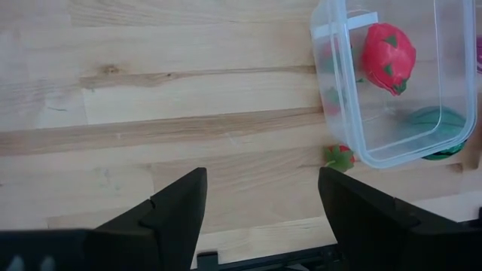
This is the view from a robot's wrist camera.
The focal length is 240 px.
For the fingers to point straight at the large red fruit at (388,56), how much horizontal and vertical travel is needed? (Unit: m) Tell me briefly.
Jog 0.135 meters to the right and 0.050 meters up.
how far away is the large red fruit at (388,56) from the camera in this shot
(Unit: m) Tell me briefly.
The large red fruit at (388,56) sits about 0.241 meters away.
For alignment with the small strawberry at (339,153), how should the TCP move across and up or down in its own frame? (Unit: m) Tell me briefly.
You'd move 0.098 meters to the right and 0.055 meters down.
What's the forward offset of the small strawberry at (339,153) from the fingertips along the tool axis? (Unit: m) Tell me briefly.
0.156 meters.
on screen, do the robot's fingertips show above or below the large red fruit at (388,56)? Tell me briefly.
The robot's fingertips appear below the large red fruit at (388,56) in the 2D image.
